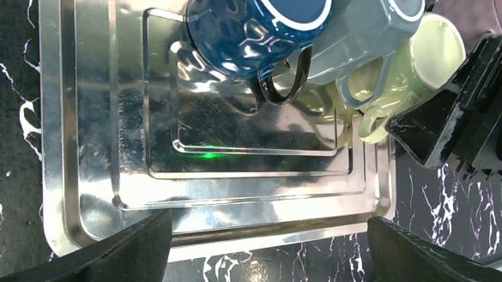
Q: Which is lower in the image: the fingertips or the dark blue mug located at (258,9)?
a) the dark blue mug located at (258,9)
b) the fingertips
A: b
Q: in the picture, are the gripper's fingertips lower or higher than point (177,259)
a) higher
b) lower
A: a
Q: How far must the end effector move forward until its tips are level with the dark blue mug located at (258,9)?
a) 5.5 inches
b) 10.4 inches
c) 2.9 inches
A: a
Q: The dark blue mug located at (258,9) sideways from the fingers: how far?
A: Left 0.4 inches.
